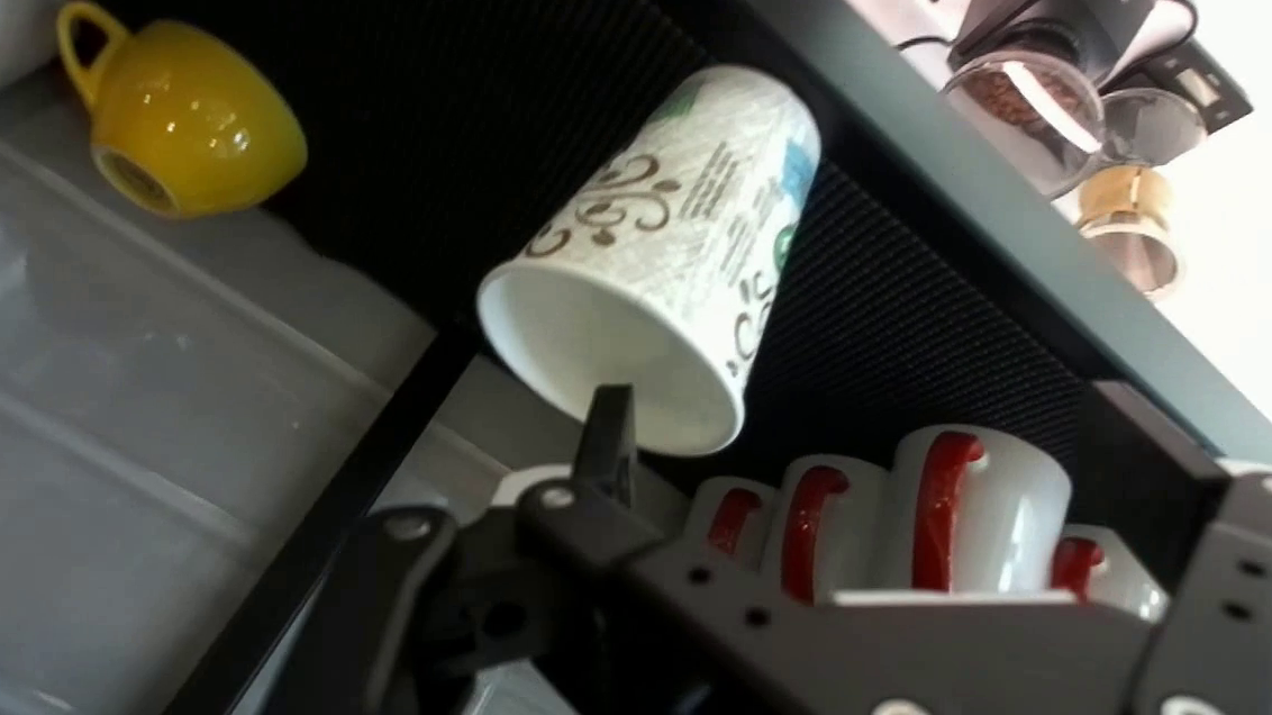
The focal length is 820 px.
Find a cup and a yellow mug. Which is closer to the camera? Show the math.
Cup: pixel (633, 297), depth ≈ 21.5 cm
Yellow mug: pixel (198, 139), depth ≈ 39.3 cm
Compare the depths: 21.5 < 39.3
Closer to the camera: cup
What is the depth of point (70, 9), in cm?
38.5
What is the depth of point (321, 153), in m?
0.432
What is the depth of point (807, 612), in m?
0.086
